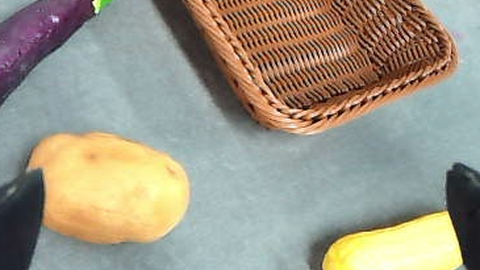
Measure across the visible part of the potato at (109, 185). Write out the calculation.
Physical span ~ 5.9 cm
Endpoints: (109, 135), (109, 243)
Span in pixels = 243 - 135 = 108 px
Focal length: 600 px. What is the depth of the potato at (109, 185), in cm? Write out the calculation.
Depth = focal length * physical span / span in pixels = 600 * 5.9 / 108 = 32.8 cm
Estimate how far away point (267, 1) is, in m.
0.514
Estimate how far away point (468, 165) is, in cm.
49.4
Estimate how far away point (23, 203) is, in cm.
11.6
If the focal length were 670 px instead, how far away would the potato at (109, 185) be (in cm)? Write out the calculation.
Depth = focal length * physical span / span in pixels = 670 * 5.9 / 108 = 36.6 cm
